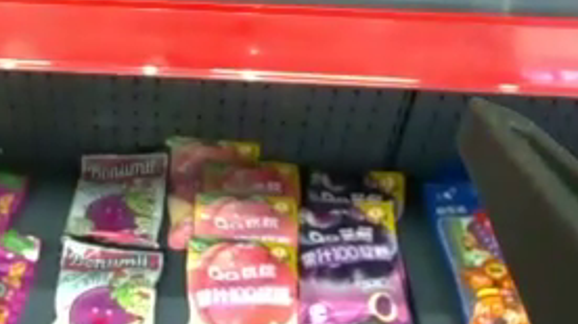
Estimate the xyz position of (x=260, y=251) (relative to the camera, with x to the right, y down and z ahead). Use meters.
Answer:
(-0.033, 0.093, 0.719)

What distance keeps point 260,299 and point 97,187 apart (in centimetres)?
22.6

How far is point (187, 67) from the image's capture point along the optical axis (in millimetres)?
351

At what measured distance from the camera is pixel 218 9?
345 millimetres

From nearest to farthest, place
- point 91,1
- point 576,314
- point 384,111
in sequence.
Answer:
1. point 576,314
2. point 91,1
3. point 384,111

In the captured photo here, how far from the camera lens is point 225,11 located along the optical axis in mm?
346

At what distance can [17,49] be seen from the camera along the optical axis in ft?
1.096

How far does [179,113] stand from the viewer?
78.0 cm

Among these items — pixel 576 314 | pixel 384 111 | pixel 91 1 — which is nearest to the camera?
pixel 576 314

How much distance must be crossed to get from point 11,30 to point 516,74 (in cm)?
26.3

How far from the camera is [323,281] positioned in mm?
720

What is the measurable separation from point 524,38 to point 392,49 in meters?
0.066

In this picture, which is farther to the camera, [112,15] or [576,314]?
[112,15]

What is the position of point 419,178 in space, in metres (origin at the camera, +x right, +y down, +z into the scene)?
(0.149, 0.020, 0.864)

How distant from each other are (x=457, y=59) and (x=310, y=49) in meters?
0.076

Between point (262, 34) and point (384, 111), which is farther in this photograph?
point (384, 111)

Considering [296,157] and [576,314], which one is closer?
[576,314]

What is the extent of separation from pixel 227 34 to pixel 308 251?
0.425 meters

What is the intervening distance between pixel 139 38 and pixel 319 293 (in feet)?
1.405

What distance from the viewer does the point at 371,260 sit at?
2.442 feet

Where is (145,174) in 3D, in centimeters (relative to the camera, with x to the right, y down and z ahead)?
(-16.7, 1.5, 77.3)

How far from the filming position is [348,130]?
0.818m

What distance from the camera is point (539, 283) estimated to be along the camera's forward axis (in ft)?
0.385
